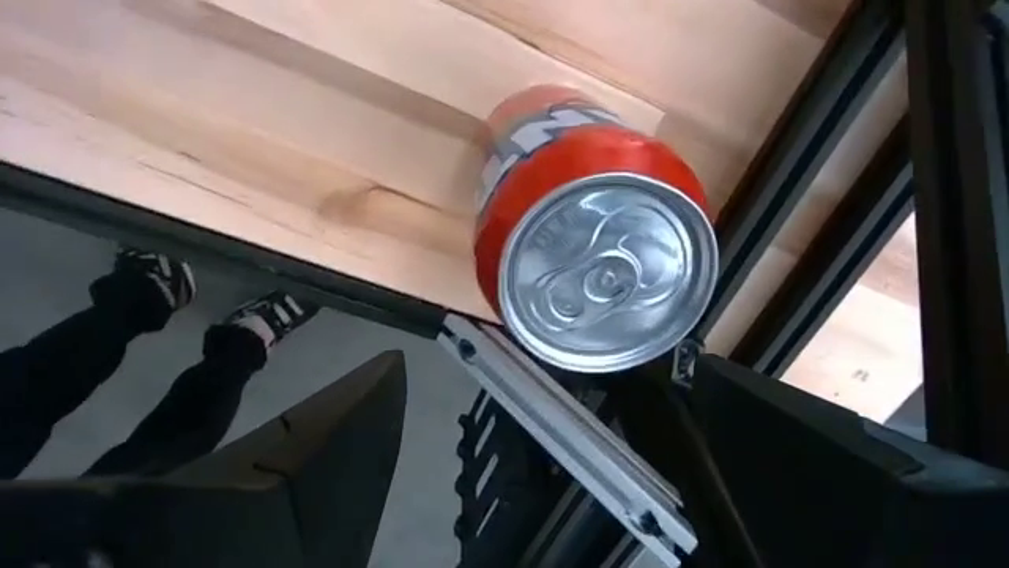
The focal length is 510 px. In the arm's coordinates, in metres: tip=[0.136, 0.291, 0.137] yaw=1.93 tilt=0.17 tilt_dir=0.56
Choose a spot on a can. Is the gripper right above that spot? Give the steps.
Can: pixel (596, 246)
Spot straight below the gripper: (553, 317)
Gap right in the image ~ 0.009 m
Gap up in the image ~ 0.019 m
Image right, in the arm's axes = (cos(yaw), sin(yaw)) = (cos(1.93), sin(1.93)) = (-0.352, 0.936)
Image up, in the arm's axes = (-sin(yaw), cos(yaw)) = (-0.936, -0.352)
Move = gap right * image right + gap up * image up = 0.009 * (-0.352, 0.936) + 0.019 * (-0.936, -0.352) = (-0.021, 0.002) m
Target = tip + move = (0.136, 0.291) + (-0.021, 0.002) = (0.115, 0.293) m
Length of the move = sqrt((-0.021)**2 + 0.002**2) = 0.021 m
Lined up (within 0.02 m)? 0.021 >= 0.02, so no
